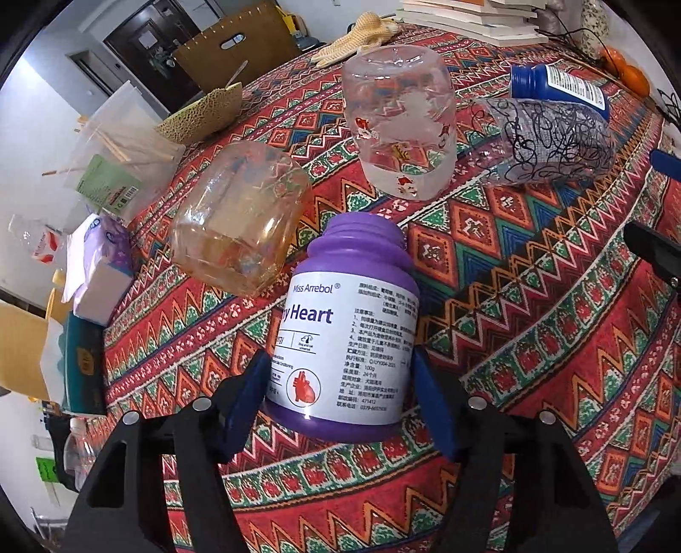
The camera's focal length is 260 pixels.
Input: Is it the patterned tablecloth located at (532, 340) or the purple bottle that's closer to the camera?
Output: the purple bottle
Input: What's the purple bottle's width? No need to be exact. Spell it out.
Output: fifty-six millimetres
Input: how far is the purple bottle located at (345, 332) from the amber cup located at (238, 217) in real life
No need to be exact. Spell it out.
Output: eighty-seven millimetres
